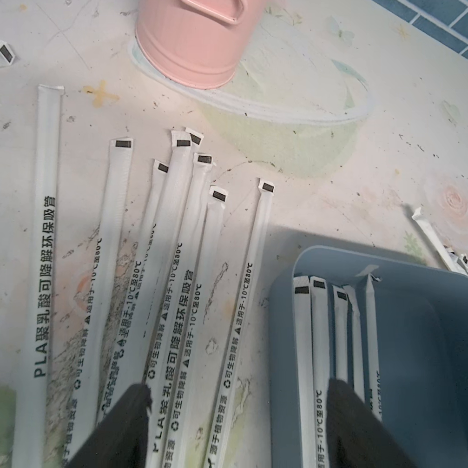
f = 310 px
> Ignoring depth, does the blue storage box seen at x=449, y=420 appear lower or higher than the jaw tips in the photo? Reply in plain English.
The blue storage box seen at x=449, y=420 is lower in the photo.
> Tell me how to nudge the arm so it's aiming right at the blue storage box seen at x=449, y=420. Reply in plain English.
The in-plane displacement between the gripper axis and the blue storage box amounts to 0.165 metres right and 0.157 metres down.
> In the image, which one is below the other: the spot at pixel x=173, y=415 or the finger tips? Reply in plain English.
In the image, the spot at pixel x=173, y=415 is below the finger tips.
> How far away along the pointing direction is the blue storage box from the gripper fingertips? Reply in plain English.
Moving straight along its axis, the tool tip reaches the level of the blue storage box after 0.084 metres.
